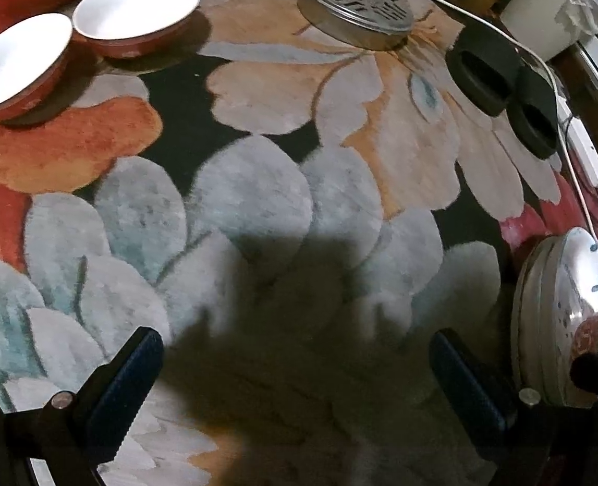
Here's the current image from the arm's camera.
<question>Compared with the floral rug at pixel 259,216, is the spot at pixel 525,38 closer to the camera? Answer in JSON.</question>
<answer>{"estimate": false}</answer>
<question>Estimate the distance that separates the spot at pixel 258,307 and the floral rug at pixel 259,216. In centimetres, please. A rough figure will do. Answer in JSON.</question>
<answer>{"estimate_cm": 6}</answer>
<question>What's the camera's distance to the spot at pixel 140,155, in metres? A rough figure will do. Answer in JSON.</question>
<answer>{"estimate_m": 0.20}</answer>
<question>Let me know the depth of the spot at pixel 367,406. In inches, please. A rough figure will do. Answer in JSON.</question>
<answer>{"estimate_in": 7}</answer>
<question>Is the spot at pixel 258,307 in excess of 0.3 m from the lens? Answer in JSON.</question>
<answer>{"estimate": false}</answer>
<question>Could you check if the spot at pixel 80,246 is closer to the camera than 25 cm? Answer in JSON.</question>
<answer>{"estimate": true}</answer>
